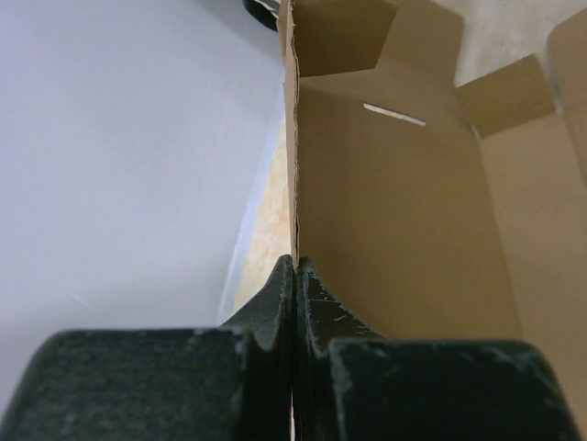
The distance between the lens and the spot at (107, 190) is 53.2 centimetres.
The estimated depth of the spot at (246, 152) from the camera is 62.7 centimetres.
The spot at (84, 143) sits 50.0 centimetres from the camera.
